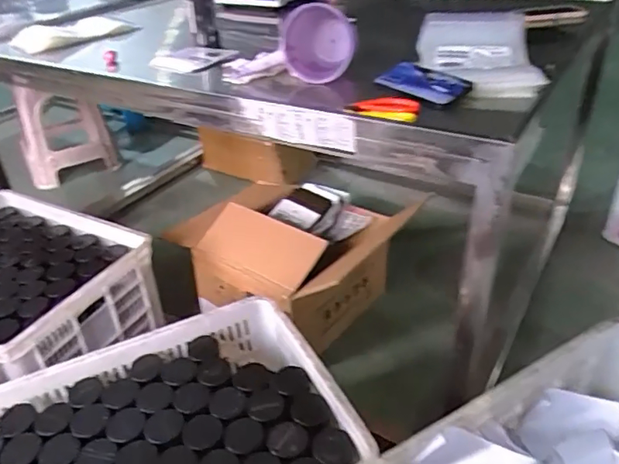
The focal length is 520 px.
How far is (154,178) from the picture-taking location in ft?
7.09

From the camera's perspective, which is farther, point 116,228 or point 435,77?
point 116,228

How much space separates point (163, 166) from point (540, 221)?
1.48m

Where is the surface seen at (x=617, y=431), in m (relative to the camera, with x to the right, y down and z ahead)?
(0.480, 0.311, 0.855)

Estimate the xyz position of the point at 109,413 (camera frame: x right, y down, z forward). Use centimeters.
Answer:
(-33.7, 30.5, 86.0)

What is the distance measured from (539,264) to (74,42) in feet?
4.51

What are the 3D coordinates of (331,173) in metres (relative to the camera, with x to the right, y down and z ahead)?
(0.084, -0.232, 2.075)

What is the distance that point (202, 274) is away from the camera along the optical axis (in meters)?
1.34

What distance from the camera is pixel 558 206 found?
1.70 meters

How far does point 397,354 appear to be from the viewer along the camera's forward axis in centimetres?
131.2

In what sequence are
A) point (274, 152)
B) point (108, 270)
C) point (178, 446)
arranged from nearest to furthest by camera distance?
1. point (178, 446)
2. point (108, 270)
3. point (274, 152)

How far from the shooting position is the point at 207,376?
3.016 feet

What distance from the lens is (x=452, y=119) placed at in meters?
0.86

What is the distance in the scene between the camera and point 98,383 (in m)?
0.94

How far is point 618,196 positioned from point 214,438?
136.4cm

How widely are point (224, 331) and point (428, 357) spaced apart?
52.3 centimetres

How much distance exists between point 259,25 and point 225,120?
31.01 inches

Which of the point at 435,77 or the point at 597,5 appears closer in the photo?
the point at 435,77

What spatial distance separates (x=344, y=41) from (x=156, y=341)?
660 mm

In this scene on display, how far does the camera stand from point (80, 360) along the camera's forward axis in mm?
921

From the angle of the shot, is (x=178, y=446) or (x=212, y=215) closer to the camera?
(x=178, y=446)

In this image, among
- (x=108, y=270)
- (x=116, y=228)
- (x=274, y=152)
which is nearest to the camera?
(x=108, y=270)

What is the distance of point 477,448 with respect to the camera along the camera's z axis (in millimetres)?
762
